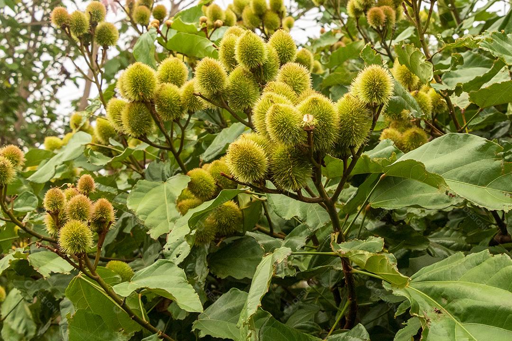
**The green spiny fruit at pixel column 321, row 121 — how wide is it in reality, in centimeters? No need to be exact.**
3

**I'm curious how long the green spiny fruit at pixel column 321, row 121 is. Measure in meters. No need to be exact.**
0.05

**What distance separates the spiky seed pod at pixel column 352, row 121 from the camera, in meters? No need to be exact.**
0.60

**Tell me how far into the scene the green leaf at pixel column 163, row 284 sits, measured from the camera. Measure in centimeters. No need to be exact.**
65

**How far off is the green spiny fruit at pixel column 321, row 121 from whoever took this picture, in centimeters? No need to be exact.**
59

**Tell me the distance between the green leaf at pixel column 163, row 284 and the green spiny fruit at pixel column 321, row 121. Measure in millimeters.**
209

